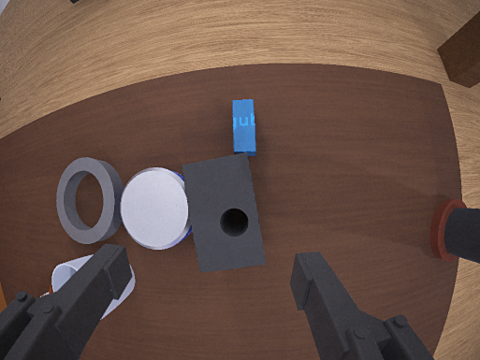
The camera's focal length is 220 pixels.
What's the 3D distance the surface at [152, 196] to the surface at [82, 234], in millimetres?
121
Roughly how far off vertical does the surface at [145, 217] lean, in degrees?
90
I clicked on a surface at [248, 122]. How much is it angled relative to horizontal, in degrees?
0
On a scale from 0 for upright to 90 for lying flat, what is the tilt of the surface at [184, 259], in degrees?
90
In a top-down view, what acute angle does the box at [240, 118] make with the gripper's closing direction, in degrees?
87
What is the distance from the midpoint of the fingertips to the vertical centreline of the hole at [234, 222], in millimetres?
14
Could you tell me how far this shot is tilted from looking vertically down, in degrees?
6
